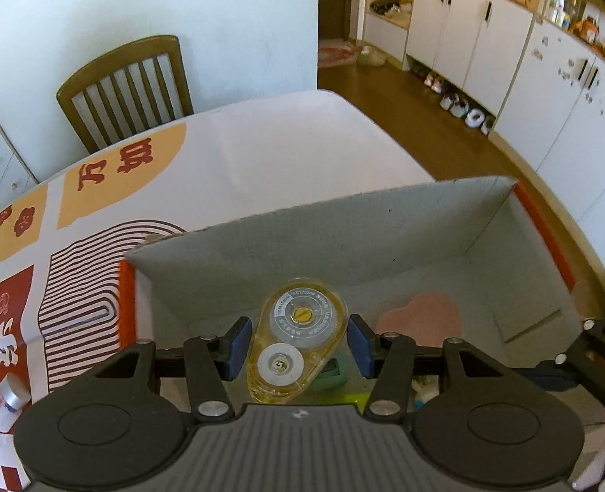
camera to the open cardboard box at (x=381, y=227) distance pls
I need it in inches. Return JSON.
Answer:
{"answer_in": 7.4}
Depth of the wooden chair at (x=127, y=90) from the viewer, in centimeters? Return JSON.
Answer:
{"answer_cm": 79.4}
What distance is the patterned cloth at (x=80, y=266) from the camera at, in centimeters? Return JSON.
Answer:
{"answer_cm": 26.1}
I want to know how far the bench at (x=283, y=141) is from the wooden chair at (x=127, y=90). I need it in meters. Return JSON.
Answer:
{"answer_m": 0.849}
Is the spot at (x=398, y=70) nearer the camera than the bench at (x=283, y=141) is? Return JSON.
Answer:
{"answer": false}
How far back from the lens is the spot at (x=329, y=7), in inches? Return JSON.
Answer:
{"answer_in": 80.8}
